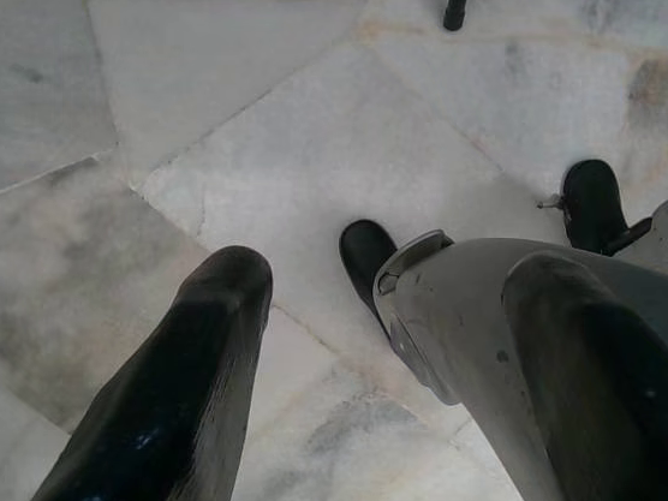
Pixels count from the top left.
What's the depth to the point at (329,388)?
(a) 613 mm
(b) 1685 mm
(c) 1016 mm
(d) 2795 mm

a

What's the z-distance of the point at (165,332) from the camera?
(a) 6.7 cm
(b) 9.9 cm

a

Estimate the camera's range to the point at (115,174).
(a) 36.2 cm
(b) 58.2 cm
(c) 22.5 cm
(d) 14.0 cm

b

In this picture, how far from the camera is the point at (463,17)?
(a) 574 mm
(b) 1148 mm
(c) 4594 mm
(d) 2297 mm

a

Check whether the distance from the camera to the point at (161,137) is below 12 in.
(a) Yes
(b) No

b

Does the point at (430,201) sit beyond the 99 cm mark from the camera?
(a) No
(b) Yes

a

